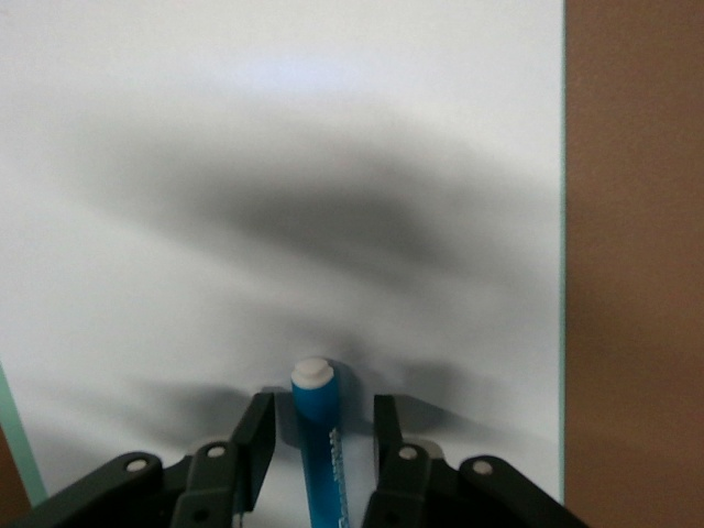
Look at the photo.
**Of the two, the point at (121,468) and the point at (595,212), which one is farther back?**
The point at (595,212).

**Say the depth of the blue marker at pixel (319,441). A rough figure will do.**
About 151 mm from the camera.

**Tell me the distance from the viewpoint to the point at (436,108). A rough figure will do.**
136 mm from the camera.

